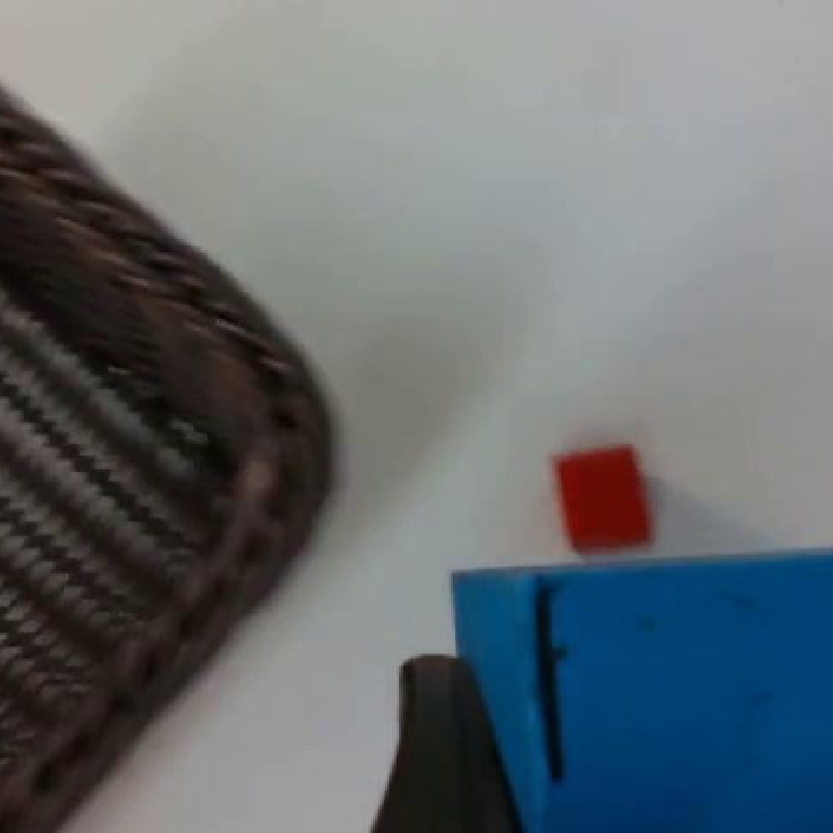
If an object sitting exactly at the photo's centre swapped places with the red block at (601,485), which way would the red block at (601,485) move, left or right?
Left

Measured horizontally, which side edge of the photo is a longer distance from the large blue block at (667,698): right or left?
Left

